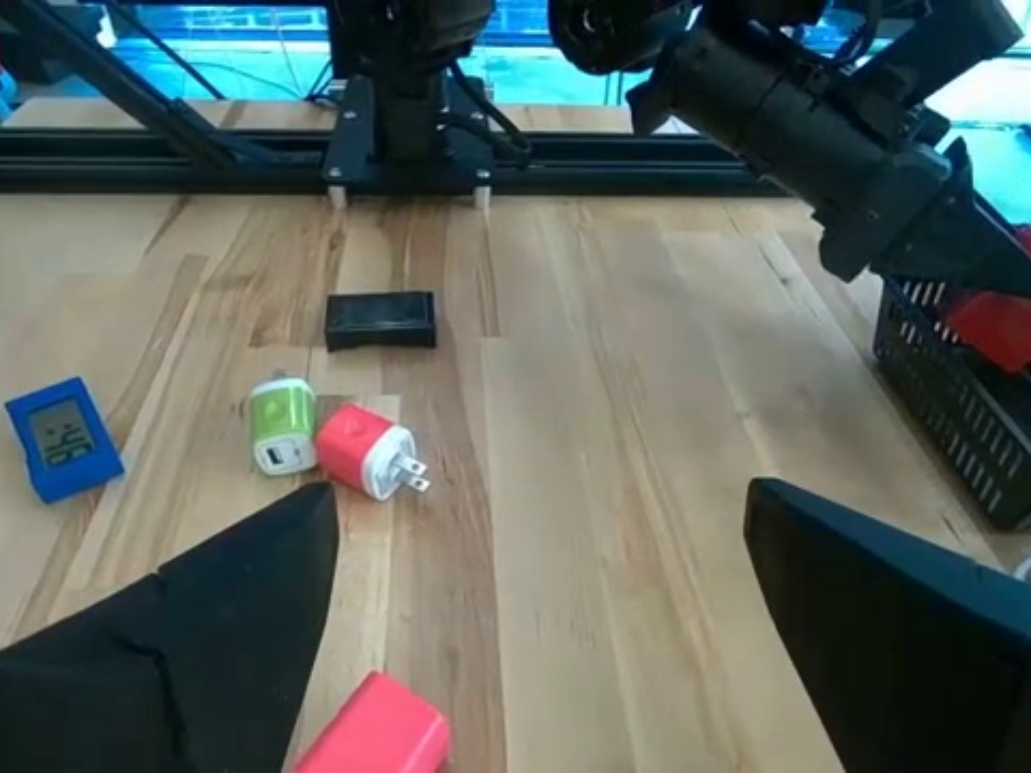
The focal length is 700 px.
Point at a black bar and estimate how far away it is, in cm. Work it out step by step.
Position in the image: (381, 318)
Opposite edges: (324, 323), (434, 318)
Size in pixels = √((434 − 324)² + (323 − 318)²) = 110 px
True size ≈ 6.0 cm
Distance = focal length × true size / size in pixels = 700 × 6.0 / 110 = 38.2 cm
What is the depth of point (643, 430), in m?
0.353
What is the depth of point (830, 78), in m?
0.317
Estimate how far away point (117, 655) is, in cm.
5.7
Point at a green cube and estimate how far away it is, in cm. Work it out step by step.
Position in the image: (284, 421)
Opposite edges: (283, 376), (283, 475)
Size in pixels = 475 − 376 = 99 px
True size ≈ 4.5 cm
Distance = focal length × true size / size in pixels = 700 × 4.5 / 99 = 31.8 cm
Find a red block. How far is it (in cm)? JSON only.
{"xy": [357, 451], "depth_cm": 30.0}
